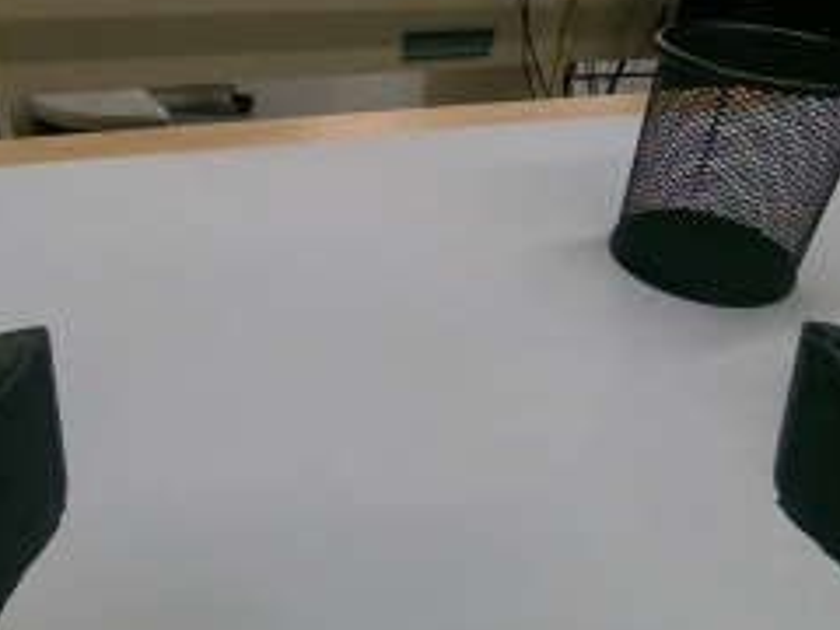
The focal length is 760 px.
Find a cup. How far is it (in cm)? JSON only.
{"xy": [764, 89], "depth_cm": 27.6}
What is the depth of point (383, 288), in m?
0.325
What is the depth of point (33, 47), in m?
1.342
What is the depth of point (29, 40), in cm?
133.3
